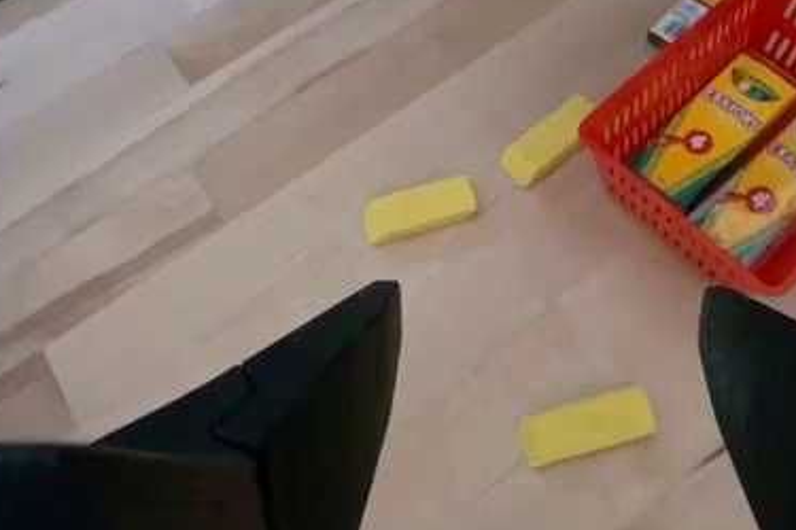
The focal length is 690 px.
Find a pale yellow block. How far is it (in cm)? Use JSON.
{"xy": [438, 204], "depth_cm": 35.6}
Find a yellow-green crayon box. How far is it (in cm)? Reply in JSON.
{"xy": [743, 100], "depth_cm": 36.5}
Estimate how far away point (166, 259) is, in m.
0.359
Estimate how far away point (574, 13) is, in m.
0.421
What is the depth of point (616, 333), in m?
0.333
